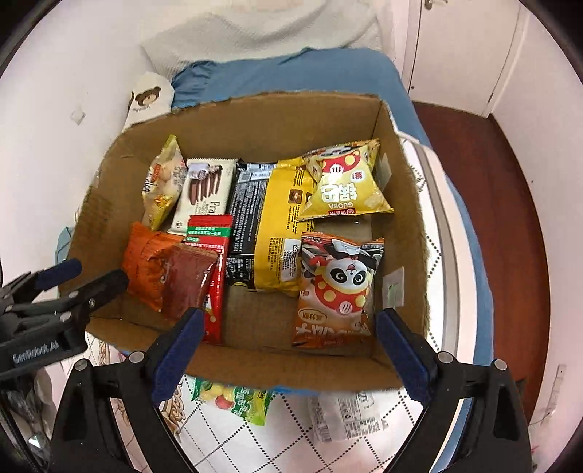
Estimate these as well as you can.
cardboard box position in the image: <254, 120>
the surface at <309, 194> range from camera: 24.8 cm
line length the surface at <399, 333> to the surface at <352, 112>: 22.9 cm
